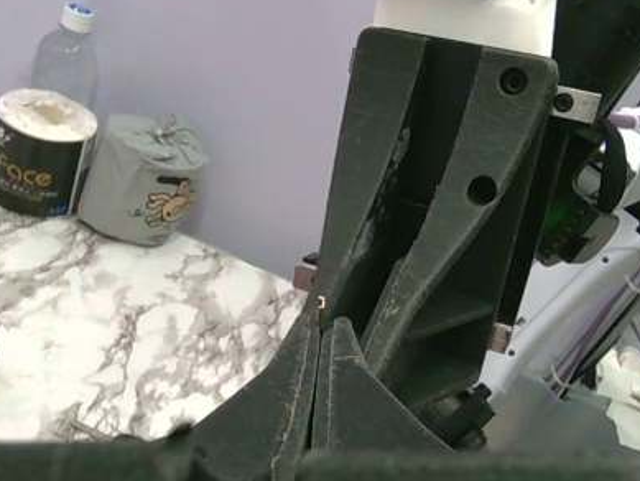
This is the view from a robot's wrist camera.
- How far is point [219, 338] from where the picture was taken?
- Roughly 0.676 metres
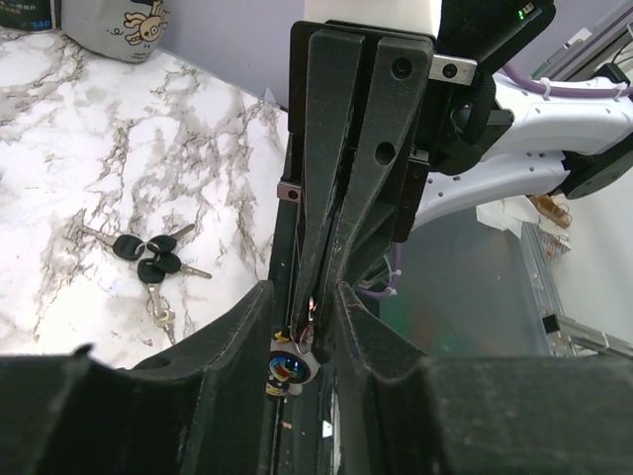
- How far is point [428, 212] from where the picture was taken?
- Roughly 0.413 metres
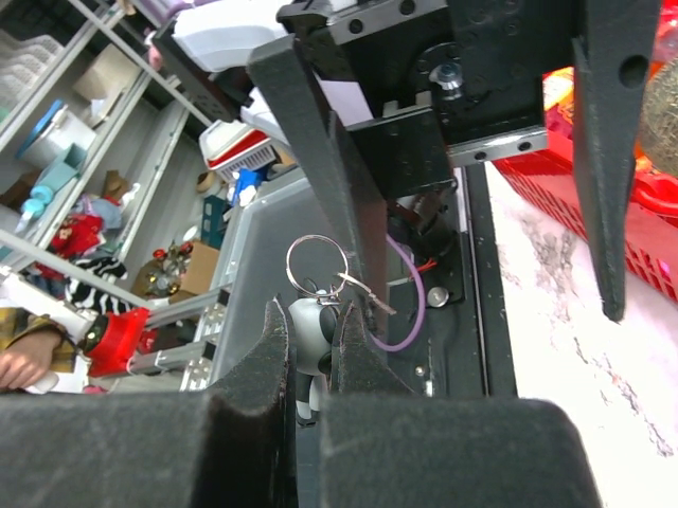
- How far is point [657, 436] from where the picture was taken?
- Roughly 0.357 metres
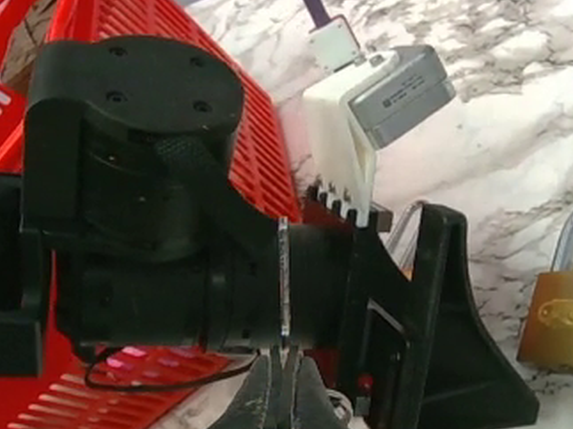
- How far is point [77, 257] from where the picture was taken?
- Roughly 0.260 metres
